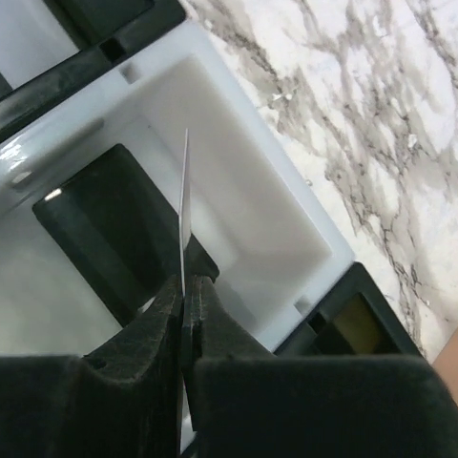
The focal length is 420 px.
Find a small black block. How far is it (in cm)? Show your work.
Location: (111, 229)
Edge pixels: (76, 267), (164, 198)
Apparent size = sqrt((164 - 76)^2 + (267 - 198)^2) = 112 px
True size ≈ 5.8 cm
Depth = focal length * true size / apparent size = 420 * 5.8 / 112 = 21.8 cm
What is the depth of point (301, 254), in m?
0.19
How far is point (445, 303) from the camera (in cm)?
31.3
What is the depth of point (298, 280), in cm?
18.0
